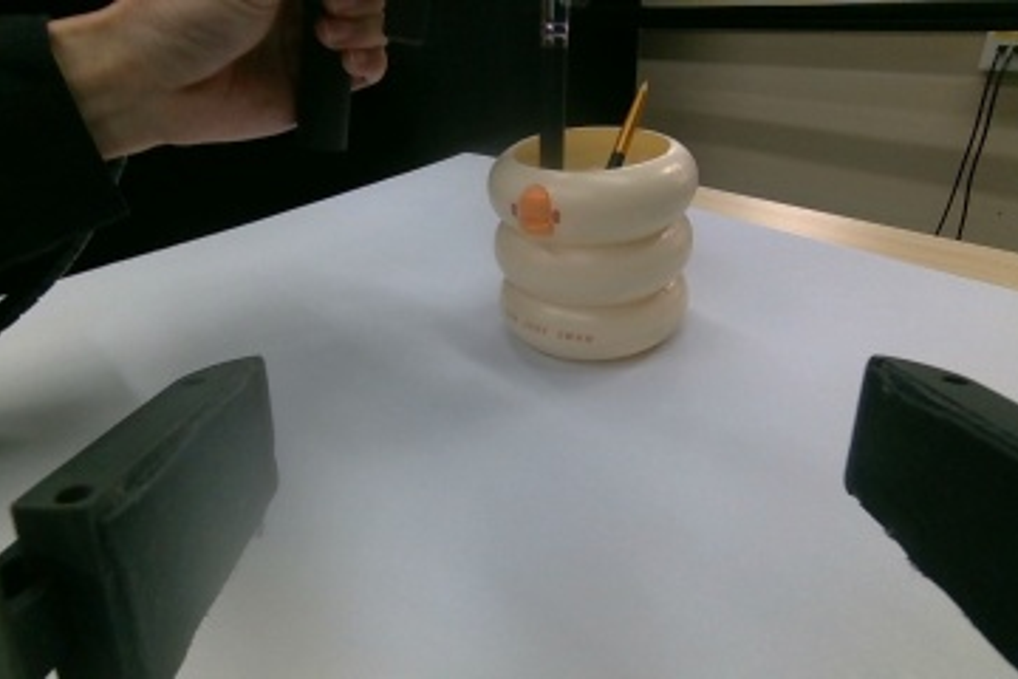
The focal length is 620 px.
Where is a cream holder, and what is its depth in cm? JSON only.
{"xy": [595, 233], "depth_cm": 27.4}
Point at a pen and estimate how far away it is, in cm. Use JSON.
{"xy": [640, 100], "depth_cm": 32.5}
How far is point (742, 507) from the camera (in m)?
0.23
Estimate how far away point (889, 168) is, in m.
1.32
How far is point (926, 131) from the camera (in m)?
1.24
